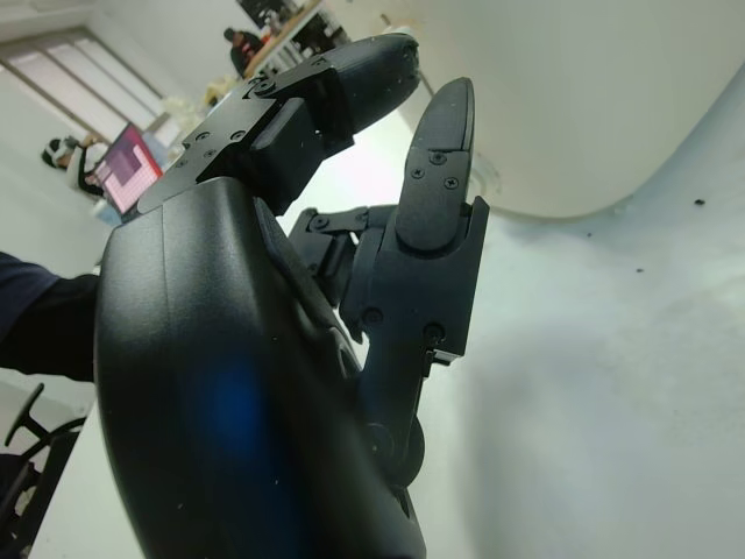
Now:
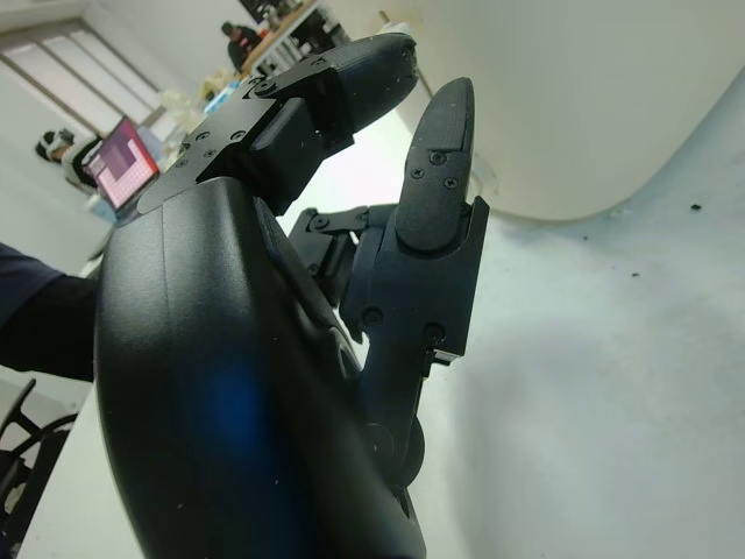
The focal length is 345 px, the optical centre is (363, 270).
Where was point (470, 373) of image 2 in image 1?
[476, 371]
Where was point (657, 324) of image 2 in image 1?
[660, 320]
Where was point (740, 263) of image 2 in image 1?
[743, 258]
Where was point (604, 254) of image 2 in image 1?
[607, 251]
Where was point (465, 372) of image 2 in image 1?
[469, 370]
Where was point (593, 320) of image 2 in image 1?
[596, 317]
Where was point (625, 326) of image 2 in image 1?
[629, 322]
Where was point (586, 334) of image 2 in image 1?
[589, 331]
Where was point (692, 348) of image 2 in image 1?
[695, 343]
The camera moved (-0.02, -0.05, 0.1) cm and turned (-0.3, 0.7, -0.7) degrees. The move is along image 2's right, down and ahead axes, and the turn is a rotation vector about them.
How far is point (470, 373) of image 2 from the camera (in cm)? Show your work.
Match in image 1: (476, 371)
Lens distortion: small
Without the rotation = (476, 371) rotated by (0.3, -0.7, 0.7) degrees = (470, 370)
Parallax in y = 370 − 373 = -3 px, too small to triangulate
Depth ≈ 9.4 cm
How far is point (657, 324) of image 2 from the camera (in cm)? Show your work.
Match in image 1: (660, 320)
Lens distortion: small
Without the rotation = (660, 320) rotated by (0.3, -0.7, 0.7) degrees = (652, 321)
Parallax in x = 652 − 657 = -5 px, too small to triangulate
Depth ≈ 7.5 cm
